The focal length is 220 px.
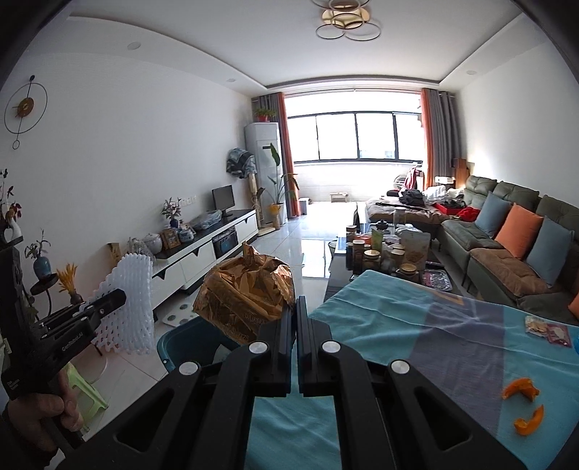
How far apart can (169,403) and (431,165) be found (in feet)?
13.11

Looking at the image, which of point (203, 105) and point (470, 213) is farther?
point (203, 105)

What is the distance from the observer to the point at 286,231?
133.33 inches

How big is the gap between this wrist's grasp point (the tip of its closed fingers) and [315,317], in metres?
0.26

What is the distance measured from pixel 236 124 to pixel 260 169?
2.847 feet

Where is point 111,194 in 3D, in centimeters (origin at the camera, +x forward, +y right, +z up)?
(130.5, -144.5, 45.0)

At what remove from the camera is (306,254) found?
99.90 inches

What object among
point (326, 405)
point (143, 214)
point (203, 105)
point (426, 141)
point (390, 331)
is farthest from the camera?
point (426, 141)

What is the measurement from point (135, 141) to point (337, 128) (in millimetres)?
4366

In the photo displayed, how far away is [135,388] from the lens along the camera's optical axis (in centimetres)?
82.5

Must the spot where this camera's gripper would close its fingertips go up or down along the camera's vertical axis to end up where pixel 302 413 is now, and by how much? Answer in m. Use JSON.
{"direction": "down", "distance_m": 0.150}

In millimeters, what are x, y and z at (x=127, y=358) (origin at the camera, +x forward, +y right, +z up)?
(1026, -1073, -704)

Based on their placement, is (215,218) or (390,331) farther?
(215,218)

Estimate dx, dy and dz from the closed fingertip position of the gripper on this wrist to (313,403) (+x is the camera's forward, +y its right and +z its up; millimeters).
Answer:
(87, 25, -143)

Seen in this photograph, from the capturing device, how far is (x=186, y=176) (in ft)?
7.20

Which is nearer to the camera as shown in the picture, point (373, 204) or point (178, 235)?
point (178, 235)

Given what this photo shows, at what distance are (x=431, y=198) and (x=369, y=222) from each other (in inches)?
45.10

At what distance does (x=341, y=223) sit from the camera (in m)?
3.51

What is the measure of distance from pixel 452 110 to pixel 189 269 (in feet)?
14.69

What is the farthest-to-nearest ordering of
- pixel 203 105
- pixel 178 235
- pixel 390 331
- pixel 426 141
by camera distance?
pixel 426 141
pixel 203 105
pixel 178 235
pixel 390 331

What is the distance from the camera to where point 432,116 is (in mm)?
2625

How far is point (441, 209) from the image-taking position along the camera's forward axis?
7.238 feet

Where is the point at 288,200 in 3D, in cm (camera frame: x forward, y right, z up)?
(386.1, -5.2, 89.3)

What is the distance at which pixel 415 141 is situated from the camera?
404.6cm

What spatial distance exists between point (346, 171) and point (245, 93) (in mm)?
2830

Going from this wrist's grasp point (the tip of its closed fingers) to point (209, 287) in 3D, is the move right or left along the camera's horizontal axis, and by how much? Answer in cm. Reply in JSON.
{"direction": "left", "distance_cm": 5.9}

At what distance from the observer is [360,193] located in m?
4.89
